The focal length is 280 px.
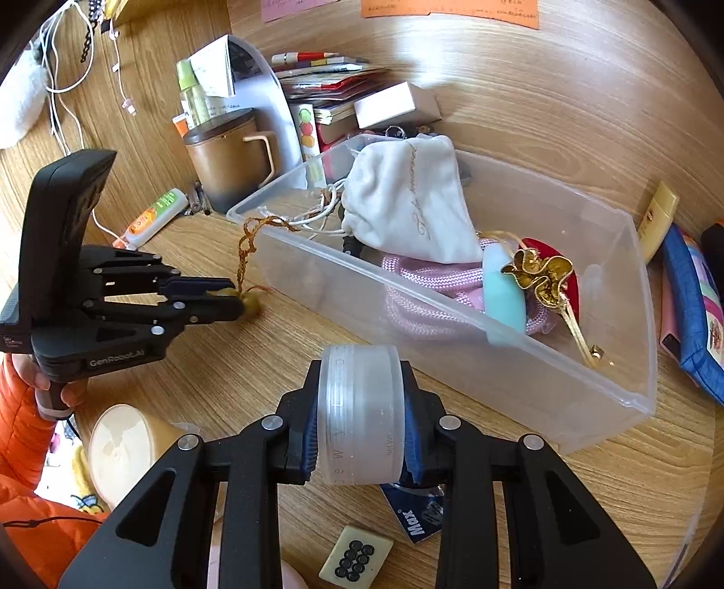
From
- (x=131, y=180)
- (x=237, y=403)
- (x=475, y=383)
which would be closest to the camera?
(x=475, y=383)

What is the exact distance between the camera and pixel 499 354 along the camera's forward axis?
10.1cm

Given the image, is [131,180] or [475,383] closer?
[475,383]

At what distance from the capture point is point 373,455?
0.277 feet

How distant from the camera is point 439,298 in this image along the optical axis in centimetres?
10.4

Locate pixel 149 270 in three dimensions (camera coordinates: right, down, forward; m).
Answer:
(-0.149, -0.023, 0.160)

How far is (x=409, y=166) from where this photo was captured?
0.175 m

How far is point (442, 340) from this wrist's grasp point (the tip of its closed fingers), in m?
0.043

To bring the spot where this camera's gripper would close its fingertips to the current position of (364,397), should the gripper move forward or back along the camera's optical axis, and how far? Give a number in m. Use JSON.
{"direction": "back", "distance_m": 0.036}

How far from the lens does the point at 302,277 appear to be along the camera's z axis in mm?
168

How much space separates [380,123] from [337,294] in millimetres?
215

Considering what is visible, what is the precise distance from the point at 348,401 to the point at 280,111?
300 millimetres

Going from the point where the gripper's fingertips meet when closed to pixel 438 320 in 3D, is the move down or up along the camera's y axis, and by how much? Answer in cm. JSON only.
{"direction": "up", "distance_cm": 2.9}

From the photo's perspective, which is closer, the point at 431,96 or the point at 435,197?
the point at 435,197

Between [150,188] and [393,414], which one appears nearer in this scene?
[393,414]

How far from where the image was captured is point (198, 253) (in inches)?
10.67

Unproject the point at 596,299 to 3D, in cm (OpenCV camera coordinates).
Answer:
(18.9, -0.2, 16.2)

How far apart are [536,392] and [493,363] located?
26 mm

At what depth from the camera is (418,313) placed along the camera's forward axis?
118 millimetres

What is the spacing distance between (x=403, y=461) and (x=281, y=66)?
1.403 feet

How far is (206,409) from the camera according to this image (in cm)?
15.9

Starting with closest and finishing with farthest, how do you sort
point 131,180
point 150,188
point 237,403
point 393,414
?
point 393,414
point 237,403
point 131,180
point 150,188

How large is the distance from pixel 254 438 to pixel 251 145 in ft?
0.987

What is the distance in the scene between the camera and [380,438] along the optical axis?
8.5cm

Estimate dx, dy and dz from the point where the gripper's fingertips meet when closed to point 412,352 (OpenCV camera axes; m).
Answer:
(0.030, -0.008, 0.025)

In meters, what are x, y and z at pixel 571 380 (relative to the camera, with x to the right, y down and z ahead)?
(0.080, 0.030, 0.079)

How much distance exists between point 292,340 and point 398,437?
120 millimetres
